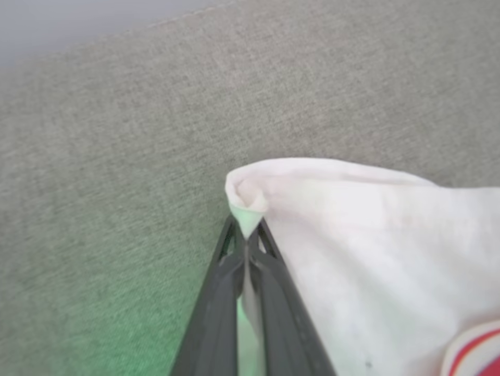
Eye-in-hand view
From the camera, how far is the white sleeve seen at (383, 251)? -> Close to 104 millimetres.
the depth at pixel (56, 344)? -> It's roughly 86 millimetres from the lens.
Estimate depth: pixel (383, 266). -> The depth is 103 millimetres.
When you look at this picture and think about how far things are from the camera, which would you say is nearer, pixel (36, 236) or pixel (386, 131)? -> I'd say pixel (36, 236).
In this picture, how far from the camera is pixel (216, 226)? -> Somewhere near 99 millimetres.
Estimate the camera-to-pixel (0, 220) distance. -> It's 91 millimetres away.
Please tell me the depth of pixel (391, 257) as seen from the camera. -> Somewhere near 104 millimetres.
